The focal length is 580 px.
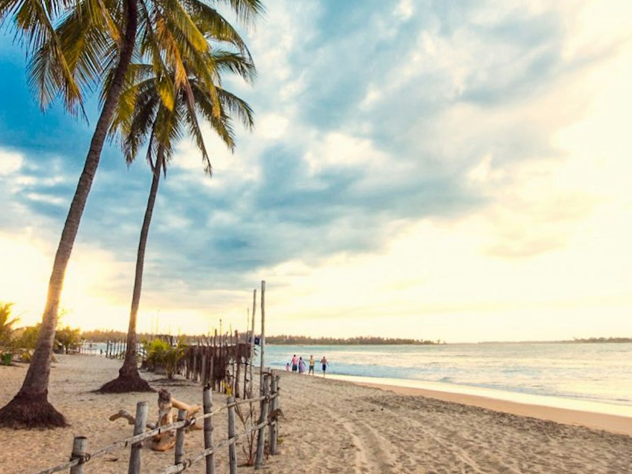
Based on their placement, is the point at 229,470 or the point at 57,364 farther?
the point at 57,364

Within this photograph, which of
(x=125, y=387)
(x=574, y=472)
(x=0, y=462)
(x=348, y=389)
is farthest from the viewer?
(x=348, y=389)

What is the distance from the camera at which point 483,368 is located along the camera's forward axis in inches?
1902

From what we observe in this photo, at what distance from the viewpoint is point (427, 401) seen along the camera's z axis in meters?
19.0

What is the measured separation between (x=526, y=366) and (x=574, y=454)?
4380 cm

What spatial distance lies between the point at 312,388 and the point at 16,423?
47.3ft

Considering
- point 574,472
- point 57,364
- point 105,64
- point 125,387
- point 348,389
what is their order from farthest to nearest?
point 57,364
point 348,389
point 125,387
point 105,64
point 574,472

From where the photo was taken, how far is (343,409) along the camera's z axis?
15.7 meters

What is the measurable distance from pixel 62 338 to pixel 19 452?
109 feet

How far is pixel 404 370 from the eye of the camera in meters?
47.4

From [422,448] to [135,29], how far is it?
8859 mm

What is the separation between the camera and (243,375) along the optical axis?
65.4 ft

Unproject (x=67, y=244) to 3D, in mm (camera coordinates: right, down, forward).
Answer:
(-4146, 97, 9422)

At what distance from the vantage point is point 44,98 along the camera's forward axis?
9240 mm

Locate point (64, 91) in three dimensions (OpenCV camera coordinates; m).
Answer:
(-4.31, -2.50, 9.34)

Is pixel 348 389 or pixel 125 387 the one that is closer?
pixel 125 387

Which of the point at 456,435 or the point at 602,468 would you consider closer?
the point at 602,468

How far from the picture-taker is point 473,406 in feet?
59.6

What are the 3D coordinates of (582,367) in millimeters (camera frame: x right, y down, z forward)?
(19946, 9404, 47935)

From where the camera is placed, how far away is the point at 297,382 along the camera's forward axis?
26.0 metres

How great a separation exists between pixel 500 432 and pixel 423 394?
1112 centimetres

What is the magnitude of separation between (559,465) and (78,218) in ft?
26.9

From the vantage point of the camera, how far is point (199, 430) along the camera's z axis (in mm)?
10500
